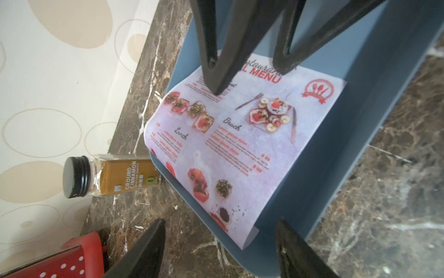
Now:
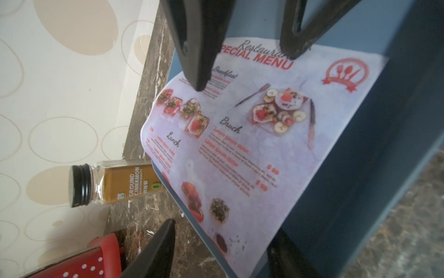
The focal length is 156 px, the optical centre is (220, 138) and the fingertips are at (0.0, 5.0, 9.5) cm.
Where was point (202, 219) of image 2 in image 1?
[207, 198]
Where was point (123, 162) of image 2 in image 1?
[118, 157]
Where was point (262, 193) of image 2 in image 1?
[258, 174]
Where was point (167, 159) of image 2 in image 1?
[174, 150]
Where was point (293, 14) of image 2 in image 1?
[284, 41]
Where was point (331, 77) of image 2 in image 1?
[308, 92]
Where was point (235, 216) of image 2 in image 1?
[236, 191]
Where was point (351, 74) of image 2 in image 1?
[322, 91]
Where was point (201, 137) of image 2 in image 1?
[208, 132]
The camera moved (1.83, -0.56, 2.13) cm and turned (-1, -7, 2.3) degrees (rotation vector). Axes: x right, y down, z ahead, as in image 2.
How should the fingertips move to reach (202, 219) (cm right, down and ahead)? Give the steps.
Same point in image 1: (207, 198)
Lens distortion: small
Corrected for the turn = (207, 198) rotated by (1, 7, -2.3) degrees = (228, 195)
Shift in x = 228 − 202 = 26 px
Pixels from centre = 228 − 220 = 8 px
Depth = (focal length × move right − pixels from centre × move ahead) / shift = (156 × 1.83 − 8 × 2.13) / 26 = (285.48 − 17.04) / 26 = 268.44 / 26 = 10.3 cm
Right of the camera ≈ -1.2 cm
Down from the camera ≈ 5.0 cm
Offset = (right, down, depth) − fingertips = (-1.2, 5.0, 10.3) − (0.0, 5.0, 9.5) = (-1.2, 0.0, 0.8) cm
If I closed now, would that point be between the fingertips? maybe
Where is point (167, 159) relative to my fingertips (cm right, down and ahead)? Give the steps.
Same point in image 1: (174, 150)
Lens distortion: small
Corrected for the turn = (174, 150) rotated by (1, 7, -2.3) degrees = (195, 148)
Shift in x = 195 − 167 = 28 px
Pixels from centre = 195 − 220 = -25 px
Depth = (focal length × move right − pixels from centre × move ahead) / shift = (156 × 1.83 − (-25) × 2.13) / 28 = (285.48 − (-53.25)) / 28 = 338.73 / 28 = 12.1 cm
Right of the camera = (x − centre x) × depth / focal length = (167 − 220) × 12.1 / 156 = -4.1 cm
Down from the camera = (y − centre y) × depth / focal length = (159 − 138) × 12.1 / 156 = 1.6 cm
Offset = (right, down, depth) − fingertips = (-4.1, 1.6, 12.1) − (0.0, 5.0, 9.5) = (-4.1, -3.4, 2.6) cm
If I closed now, would that point be between the fingertips? no
